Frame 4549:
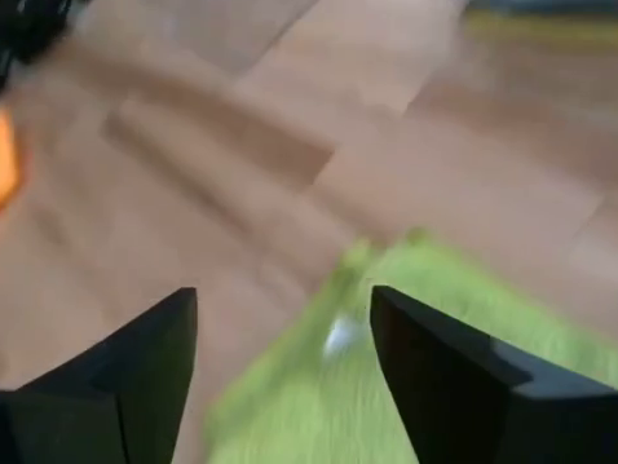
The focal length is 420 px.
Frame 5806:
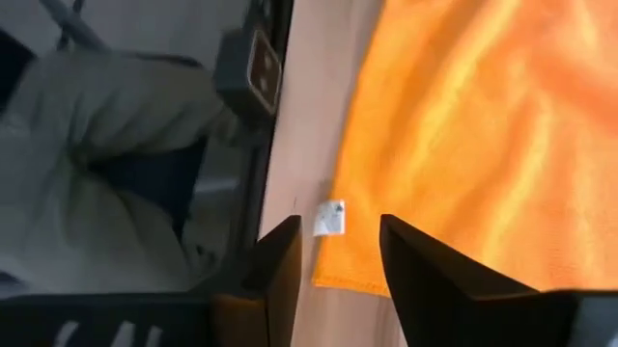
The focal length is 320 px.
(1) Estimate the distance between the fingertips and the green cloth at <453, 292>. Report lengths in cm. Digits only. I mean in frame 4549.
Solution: 13.8
